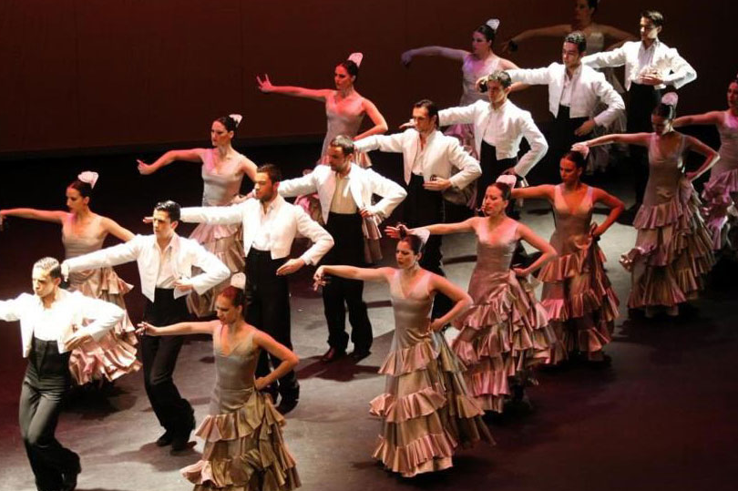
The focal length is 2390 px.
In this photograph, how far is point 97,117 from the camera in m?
22.0

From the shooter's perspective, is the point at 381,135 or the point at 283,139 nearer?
the point at 381,135

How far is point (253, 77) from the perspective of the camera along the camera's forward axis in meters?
22.9

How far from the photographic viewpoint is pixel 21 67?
21.5 m

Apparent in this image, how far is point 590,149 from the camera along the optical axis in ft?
65.2

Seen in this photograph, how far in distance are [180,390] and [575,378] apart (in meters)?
2.25

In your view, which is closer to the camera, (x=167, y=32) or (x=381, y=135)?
(x=381, y=135)

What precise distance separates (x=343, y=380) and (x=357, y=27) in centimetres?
989

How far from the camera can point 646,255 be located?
1495 centimetres

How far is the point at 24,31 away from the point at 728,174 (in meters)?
7.61

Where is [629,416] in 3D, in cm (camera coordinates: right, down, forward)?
(138, 91, 1267)

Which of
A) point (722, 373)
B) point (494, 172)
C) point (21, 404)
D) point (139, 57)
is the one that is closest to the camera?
point (21, 404)

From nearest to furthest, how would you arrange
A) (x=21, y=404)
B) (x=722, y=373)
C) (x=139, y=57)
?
(x=21, y=404)
(x=722, y=373)
(x=139, y=57)

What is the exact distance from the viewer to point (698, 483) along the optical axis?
11.3m

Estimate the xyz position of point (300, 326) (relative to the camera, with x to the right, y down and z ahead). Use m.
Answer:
(-0.44, 0.52, 15.21)

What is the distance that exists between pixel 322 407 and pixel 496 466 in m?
1.57

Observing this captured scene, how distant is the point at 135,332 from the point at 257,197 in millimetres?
1166

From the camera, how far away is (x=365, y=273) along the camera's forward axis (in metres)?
11.6

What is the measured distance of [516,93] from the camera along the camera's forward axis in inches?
955

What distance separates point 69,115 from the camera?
21.9m

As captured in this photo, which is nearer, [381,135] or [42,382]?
[42,382]

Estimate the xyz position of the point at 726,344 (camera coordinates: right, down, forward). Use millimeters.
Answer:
(2149, 597, 14363)

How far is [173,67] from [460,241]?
545 cm
